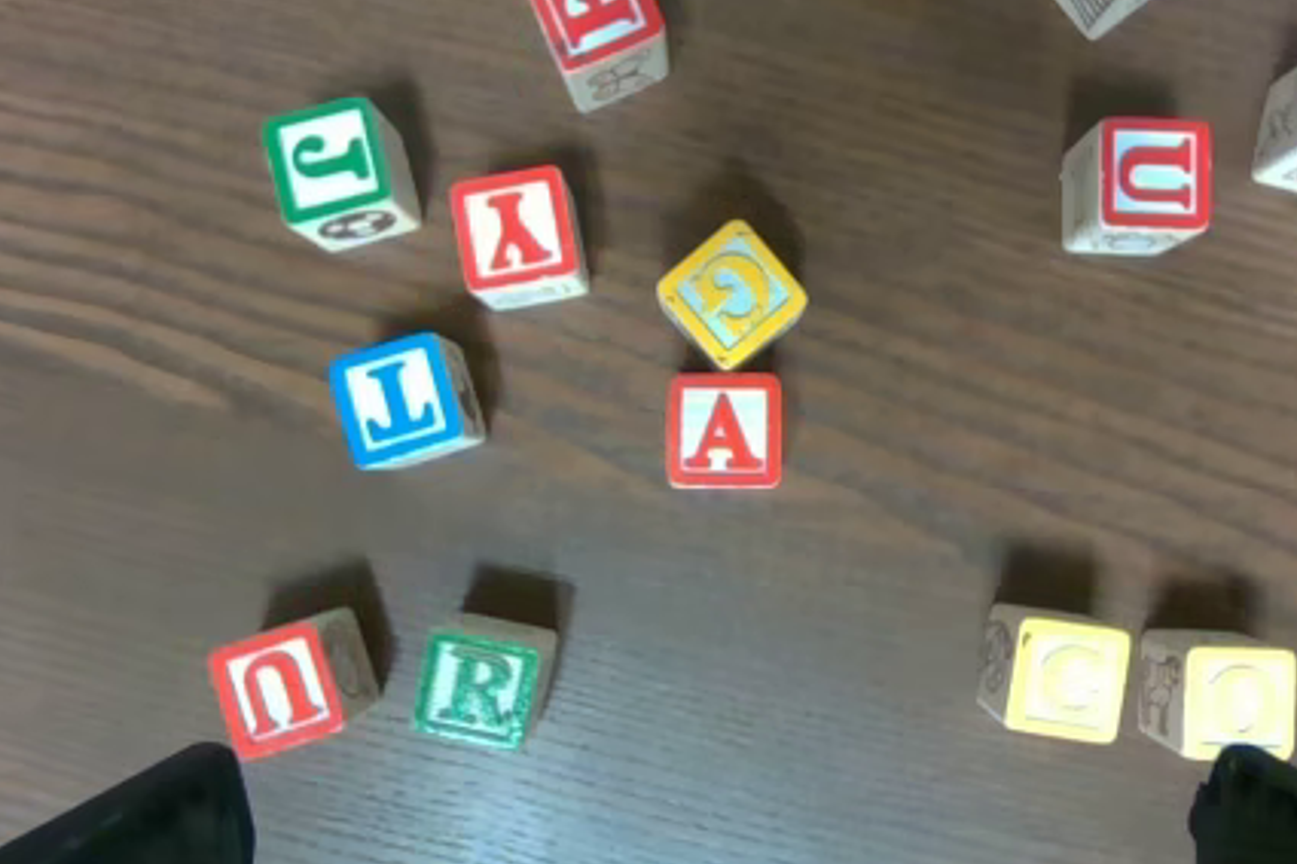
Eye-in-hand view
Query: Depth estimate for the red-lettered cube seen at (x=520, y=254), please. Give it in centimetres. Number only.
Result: 26.3
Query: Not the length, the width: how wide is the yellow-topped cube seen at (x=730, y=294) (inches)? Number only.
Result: 1.2
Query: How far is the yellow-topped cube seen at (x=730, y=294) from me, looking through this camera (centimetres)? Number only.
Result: 26.3
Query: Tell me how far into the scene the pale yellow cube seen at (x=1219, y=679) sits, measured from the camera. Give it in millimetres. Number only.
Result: 261
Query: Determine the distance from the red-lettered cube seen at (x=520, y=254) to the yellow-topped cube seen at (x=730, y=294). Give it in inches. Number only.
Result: 2.2
